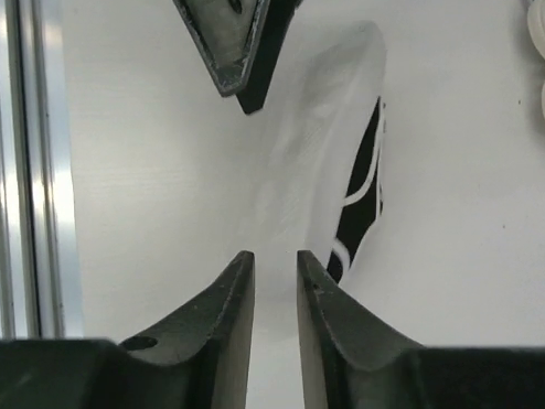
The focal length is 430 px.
What is the Euclidean distance between the point at 209,214 and the point at 17,106?
Options: 9.1 centimeters | 18.4 centimeters

18.4 centimeters

Out of the point at 66,36 and the point at 463,298, which is closer in?
Options: the point at 66,36 | the point at 463,298

the point at 66,36

Is the point at 195,85 at less than 25 centimeters from the camera?
Options: No | Yes

No

Find out if the point at 126,155 is farther than 20 centimeters from the camera
Options: No | Yes

Yes

What's the camera's distance to the point at 209,214?
Options: 62.4 centimeters | 15.3 centimeters | 39.0 centimeters | 24.4 centimeters

39.0 centimeters

